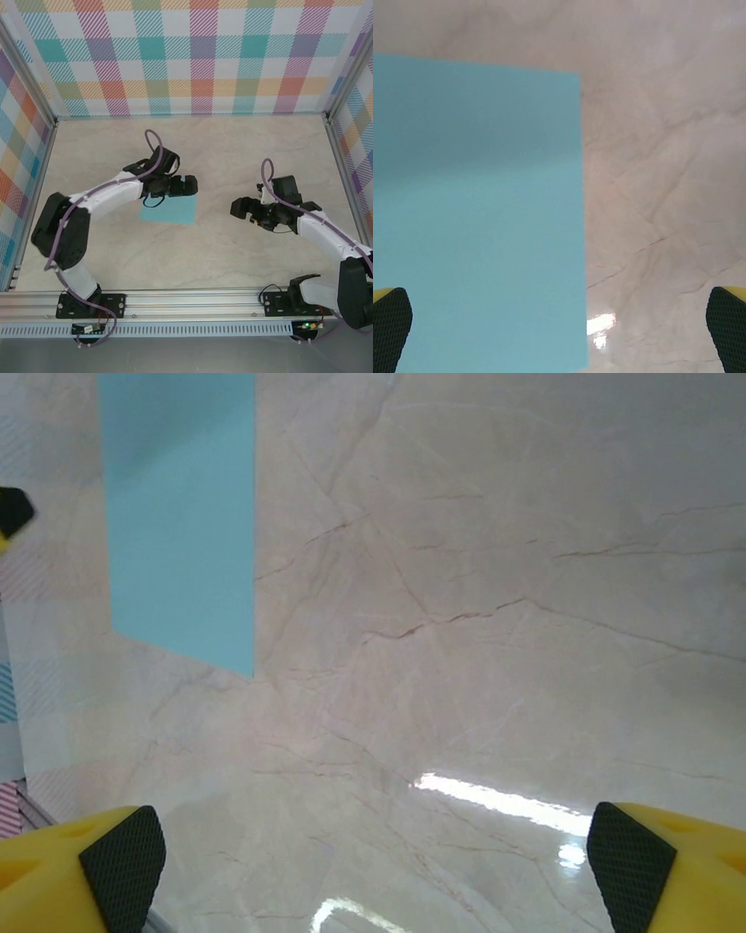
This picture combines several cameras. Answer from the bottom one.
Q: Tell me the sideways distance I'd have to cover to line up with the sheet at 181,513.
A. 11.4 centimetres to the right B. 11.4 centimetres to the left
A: B
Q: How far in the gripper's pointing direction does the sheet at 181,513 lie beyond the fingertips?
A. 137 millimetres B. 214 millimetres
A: B
